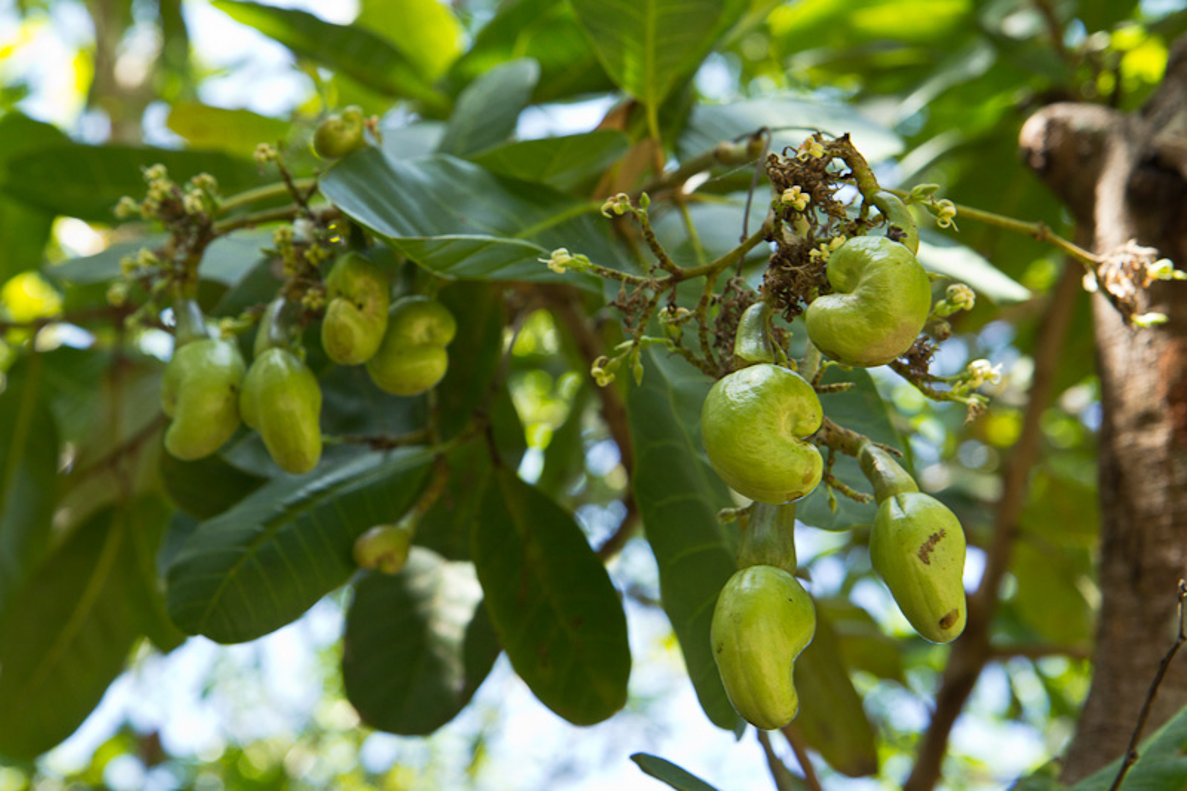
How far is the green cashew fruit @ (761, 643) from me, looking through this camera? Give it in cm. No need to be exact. 32
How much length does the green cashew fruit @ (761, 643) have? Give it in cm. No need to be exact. 4
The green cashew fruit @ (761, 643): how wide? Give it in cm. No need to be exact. 2
